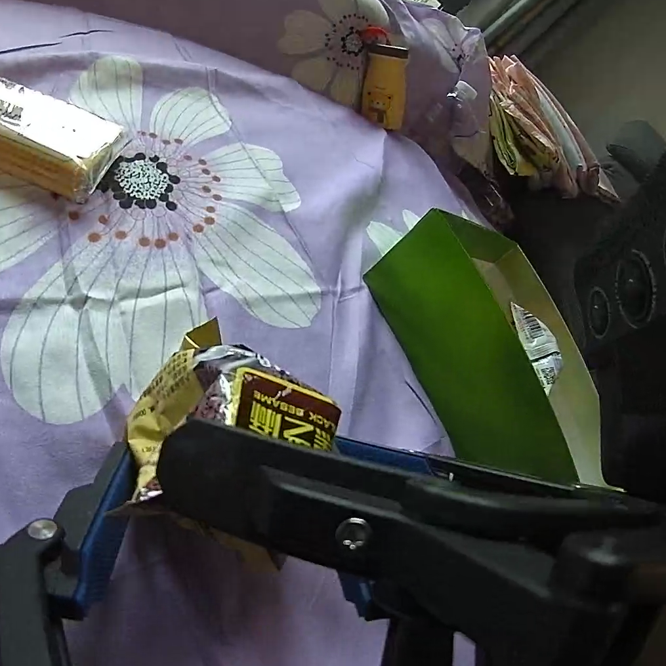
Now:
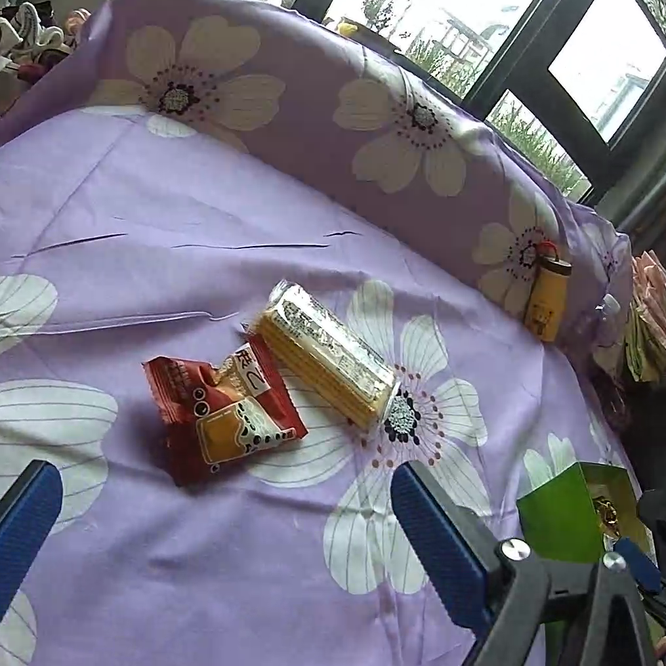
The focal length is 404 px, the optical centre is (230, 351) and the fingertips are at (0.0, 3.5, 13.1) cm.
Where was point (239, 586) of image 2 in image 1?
out of view
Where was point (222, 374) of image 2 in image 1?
out of view
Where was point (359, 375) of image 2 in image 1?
[57, 137]
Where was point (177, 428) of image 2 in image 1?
out of view
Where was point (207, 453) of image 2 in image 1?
out of view
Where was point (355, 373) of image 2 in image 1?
[51, 135]
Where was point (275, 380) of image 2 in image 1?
out of view
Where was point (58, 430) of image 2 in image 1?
out of view
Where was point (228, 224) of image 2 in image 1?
out of view
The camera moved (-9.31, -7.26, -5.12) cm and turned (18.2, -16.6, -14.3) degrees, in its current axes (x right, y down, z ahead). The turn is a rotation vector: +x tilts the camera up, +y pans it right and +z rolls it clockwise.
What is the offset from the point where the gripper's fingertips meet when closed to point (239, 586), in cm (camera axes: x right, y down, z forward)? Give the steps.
Match in image 1: out of view, so can't triangulate
Estimated depth ≈ 15.9 cm
Right of the camera ≈ 0.4 cm
Down from the camera ≈ 10.5 cm
From the fingertips = (right, down, depth) − fingertips = (0.4, 10.5, 15.9) − (0.0, 3.5, 13.1) = (0.4, 7.0, 2.8) cm
Is that point where the fingertips would close? no
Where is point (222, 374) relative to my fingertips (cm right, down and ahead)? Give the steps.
Match in image 1: out of view, so can't triangulate
Estimated depth ≈ 20.8 cm
Right of the camera = (x − centre x) × depth / focal length = (222 − 230) × 20.8 / 404 = -0.4 cm
Down from the camera = (y − centre y) × depth / focal length = (374 − 351) × 20.8 / 404 = 1.2 cm
From the fingertips = (right, down, depth) − fingertips = (-0.4, 1.2, 20.8) − (0.0, 3.5, 13.1) = (-0.4, -2.3, 7.7) cm
Is that point where the fingertips would close? no
